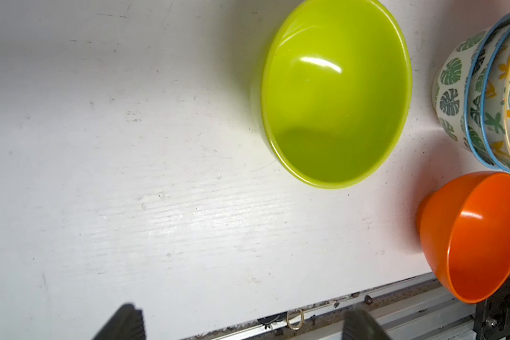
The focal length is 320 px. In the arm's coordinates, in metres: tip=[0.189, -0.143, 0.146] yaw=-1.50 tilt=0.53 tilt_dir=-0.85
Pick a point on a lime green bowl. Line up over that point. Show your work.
Lime green bowl: at (336, 75)
Going straight down, the gripper lands at: (160, 188)
Error right in the image ≈ 0.125 m
Error up in the image ≈ 0.070 m
Image right, in the arm's axes = (cos(yaw), sin(yaw)) = (cos(-1.50), sin(-1.50)) = (0.071, -0.997)
Image up, in the arm's axes = (-sin(yaw), cos(yaw)) = (0.997, 0.071)
Move = error right * image right + error up * image up = 0.125 * (0.071, -0.997) + 0.070 * (0.997, 0.071) = (0.079, -0.120) m
New position = tip + move = (0.189, -0.143) + (0.079, -0.120) = (0.268, -0.263) m
Length of the move = sqrt(0.079^2 + (-0.120)^2) = 0.144 m
Already lined up (within 0.02 m)? 0.144 >= 0.02, so no
